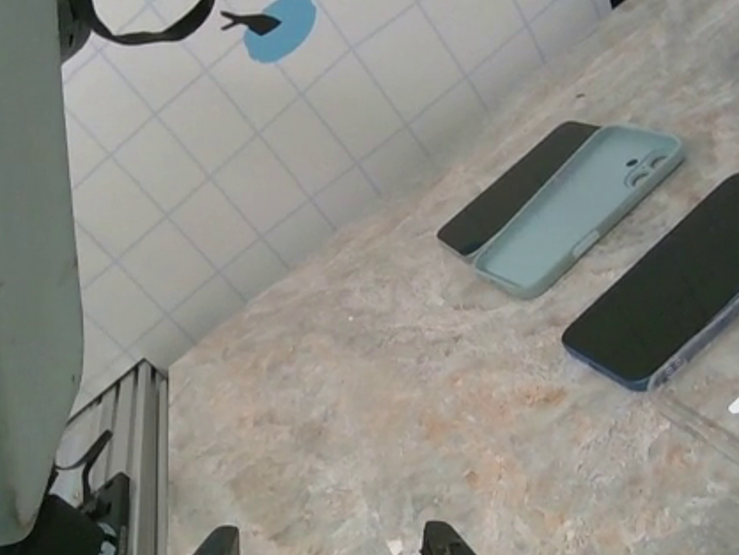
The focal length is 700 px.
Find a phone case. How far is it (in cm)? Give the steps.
Pixel: (622, 162)
Edges: (496, 282), (654, 132)
Span in the image = √((654 − 496)² + (282 − 132)²) = 218 px
Physical span ≈ 15.4 cm
Depth = focal length × physical span / span in the image = 700 × 15.4 / 218 = 49.4 cm
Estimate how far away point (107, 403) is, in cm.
80.0
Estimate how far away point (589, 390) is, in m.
0.365
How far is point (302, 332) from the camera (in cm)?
62.6
